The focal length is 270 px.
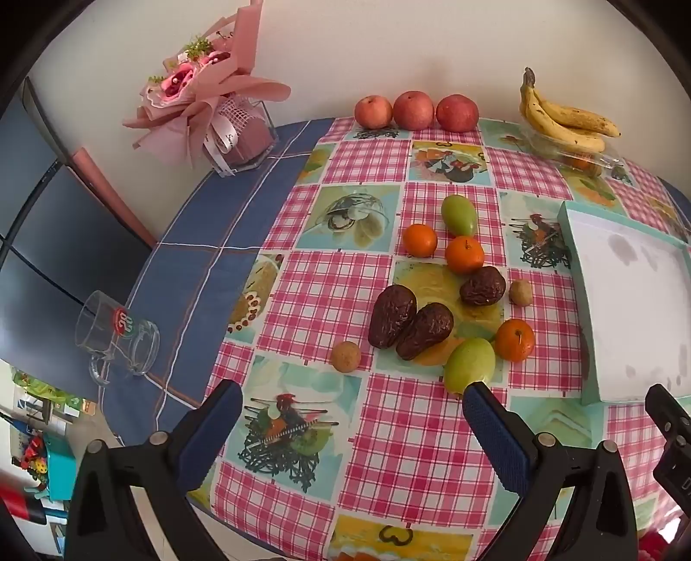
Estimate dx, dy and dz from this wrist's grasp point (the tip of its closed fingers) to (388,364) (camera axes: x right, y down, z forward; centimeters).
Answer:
(3.4, 1.8, 9.5)

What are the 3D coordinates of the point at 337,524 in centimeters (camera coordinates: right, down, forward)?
(-1.0, 18.2, 16.3)

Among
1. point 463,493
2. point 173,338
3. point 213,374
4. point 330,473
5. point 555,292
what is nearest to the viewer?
point 463,493

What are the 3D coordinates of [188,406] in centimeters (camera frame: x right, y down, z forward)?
(-18.5, 11.7, 24.7)

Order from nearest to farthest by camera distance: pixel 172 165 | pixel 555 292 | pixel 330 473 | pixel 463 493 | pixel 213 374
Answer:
pixel 463 493 < pixel 330 473 < pixel 555 292 < pixel 213 374 < pixel 172 165

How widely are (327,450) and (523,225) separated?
0.318 metres

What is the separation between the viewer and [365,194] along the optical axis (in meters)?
0.329

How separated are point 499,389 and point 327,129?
0.535 metres

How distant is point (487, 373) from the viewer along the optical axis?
174mm

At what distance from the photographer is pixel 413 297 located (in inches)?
8.75

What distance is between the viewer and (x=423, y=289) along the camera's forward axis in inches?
9.90

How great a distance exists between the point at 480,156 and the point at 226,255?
1.317 ft

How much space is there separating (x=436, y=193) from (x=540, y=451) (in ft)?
1.036

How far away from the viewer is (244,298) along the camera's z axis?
0.973 feet

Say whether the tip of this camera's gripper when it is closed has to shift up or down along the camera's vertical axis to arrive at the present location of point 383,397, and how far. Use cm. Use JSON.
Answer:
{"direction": "down", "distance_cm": 4.5}

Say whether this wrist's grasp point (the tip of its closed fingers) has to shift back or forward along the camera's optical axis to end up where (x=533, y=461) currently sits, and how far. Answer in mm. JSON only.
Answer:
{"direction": "back", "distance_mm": 78}

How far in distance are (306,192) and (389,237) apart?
157 millimetres

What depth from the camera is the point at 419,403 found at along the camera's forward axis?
0.668 feet

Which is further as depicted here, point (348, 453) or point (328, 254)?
point (328, 254)

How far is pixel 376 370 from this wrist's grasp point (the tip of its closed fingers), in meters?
0.101

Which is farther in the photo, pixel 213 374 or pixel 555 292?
pixel 213 374

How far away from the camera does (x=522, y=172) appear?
288 millimetres

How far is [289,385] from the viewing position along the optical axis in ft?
0.774

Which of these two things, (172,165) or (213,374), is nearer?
(213,374)

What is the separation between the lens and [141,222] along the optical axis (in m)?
1.084

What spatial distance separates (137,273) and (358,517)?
57.06 inches

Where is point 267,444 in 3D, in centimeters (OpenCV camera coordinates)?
(-7.5, 12.8, 21.0)
